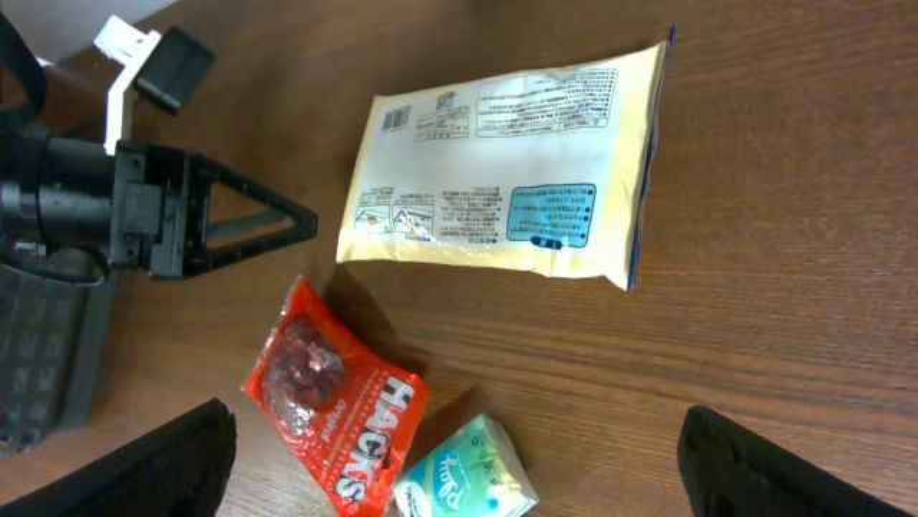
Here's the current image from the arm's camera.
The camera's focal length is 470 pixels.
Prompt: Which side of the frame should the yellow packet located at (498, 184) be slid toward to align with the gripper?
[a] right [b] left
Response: b

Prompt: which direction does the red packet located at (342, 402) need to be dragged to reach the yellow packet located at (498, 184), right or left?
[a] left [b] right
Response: b

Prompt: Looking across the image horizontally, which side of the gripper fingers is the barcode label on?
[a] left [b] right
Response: a

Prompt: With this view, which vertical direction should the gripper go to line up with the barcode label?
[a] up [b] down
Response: a

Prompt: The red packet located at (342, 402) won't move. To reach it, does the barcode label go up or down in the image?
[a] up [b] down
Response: b

